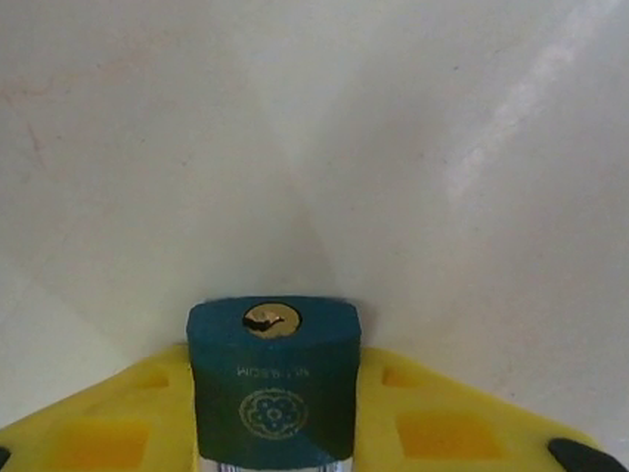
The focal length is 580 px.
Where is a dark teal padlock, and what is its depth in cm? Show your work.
Location: (275, 359)
Opposite edges: (273, 297), (273, 469)
Apparent size = 469 - 297 = 172 px
Actual size ≈ 2.5 cm
Distance = focal length * actual size / apparent size = 580 * 2.5 / 172 = 8.4 cm
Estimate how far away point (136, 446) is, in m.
0.07
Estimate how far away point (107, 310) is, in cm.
9.0
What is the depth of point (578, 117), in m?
0.08
